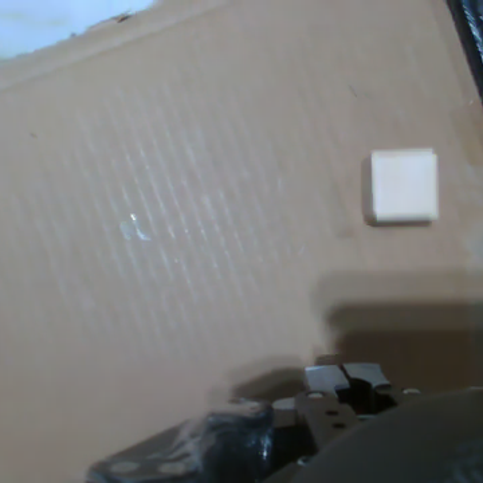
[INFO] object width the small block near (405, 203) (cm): 3.1
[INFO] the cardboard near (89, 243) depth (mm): 317
